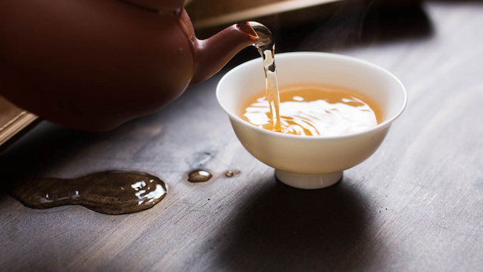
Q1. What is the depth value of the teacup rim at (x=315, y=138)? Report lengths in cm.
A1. I'd estimate 30.1 centimetres.

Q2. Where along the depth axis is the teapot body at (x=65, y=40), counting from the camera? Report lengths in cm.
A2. 26.8 centimetres or so.

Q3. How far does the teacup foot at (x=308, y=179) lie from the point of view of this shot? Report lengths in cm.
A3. About 33.1 centimetres.

